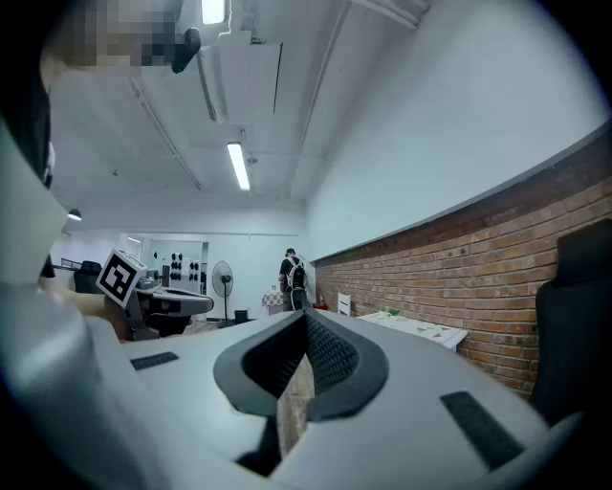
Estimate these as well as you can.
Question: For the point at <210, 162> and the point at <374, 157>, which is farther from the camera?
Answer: the point at <210, 162>

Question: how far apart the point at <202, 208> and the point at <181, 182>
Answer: approx. 1.02m

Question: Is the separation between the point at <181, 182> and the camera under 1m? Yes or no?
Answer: no

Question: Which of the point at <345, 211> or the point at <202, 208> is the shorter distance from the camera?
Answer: the point at <345, 211>

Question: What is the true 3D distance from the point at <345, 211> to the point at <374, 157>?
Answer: approx. 0.71m

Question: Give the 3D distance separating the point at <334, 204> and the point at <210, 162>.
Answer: approx. 2.68m

